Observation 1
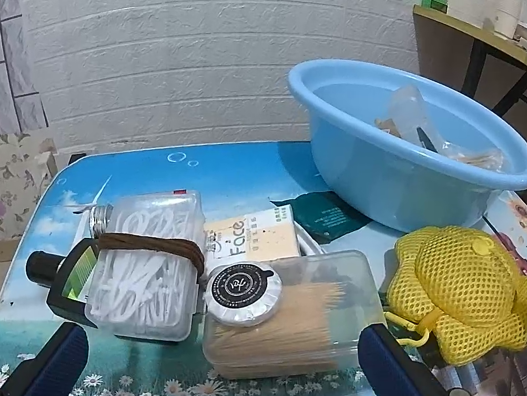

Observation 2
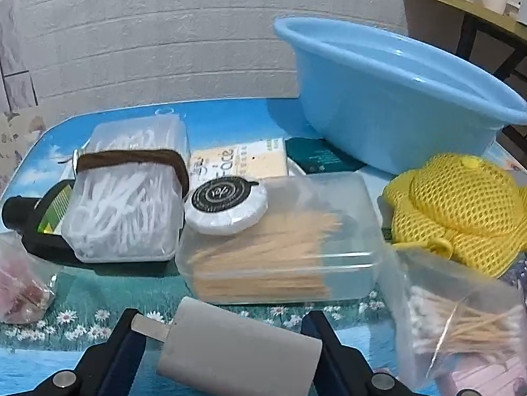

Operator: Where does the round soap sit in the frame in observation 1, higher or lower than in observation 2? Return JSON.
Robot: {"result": "lower"}
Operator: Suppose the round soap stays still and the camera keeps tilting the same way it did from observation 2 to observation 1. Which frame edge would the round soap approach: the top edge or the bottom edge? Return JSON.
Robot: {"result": "the bottom edge"}
